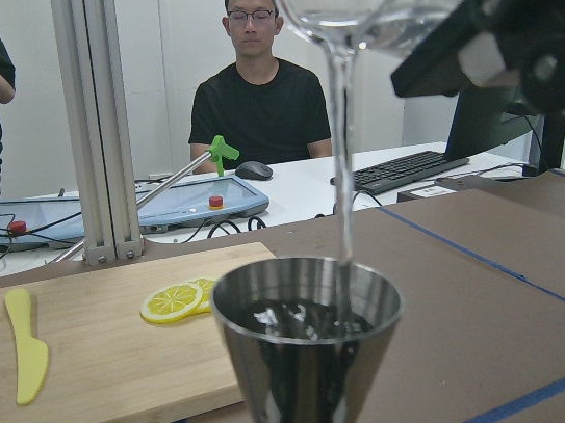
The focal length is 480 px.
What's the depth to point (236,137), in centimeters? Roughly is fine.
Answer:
Approximately 165 centimeters.
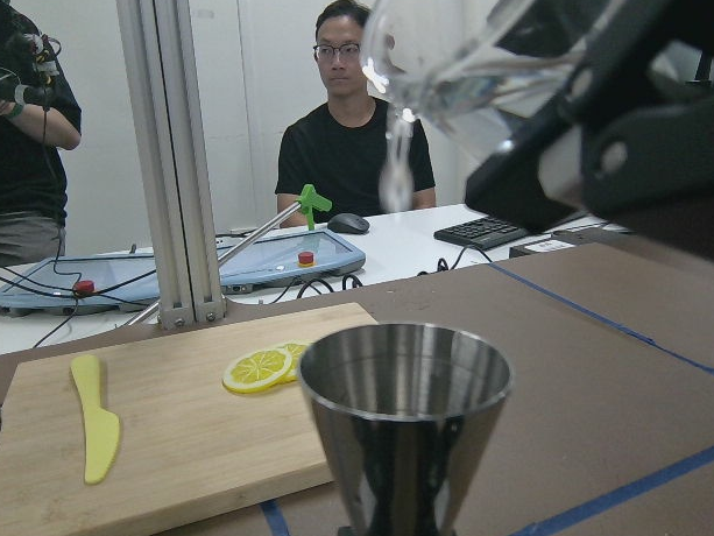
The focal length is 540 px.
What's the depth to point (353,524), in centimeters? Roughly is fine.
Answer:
Approximately 18 centimeters.
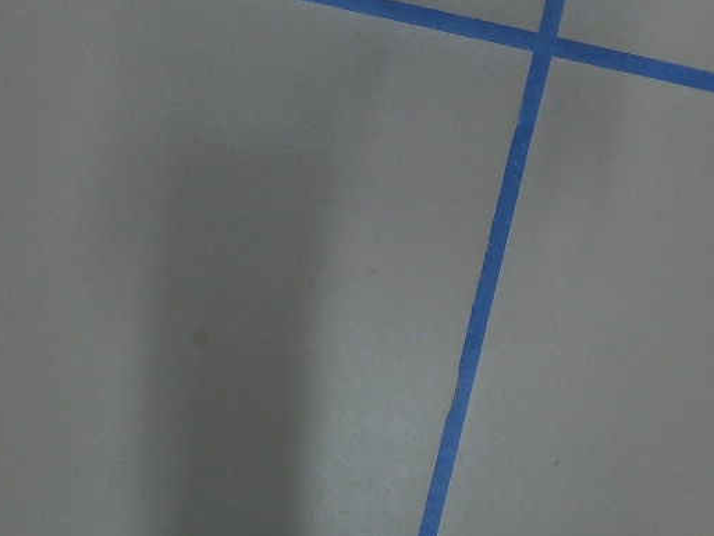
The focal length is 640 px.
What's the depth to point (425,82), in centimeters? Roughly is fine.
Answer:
Approximately 34 centimeters.
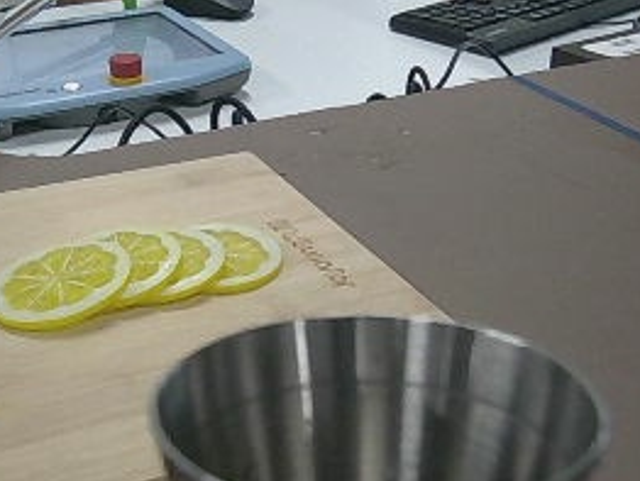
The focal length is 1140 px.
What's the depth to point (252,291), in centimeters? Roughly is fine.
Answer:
Approximately 46 centimeters.
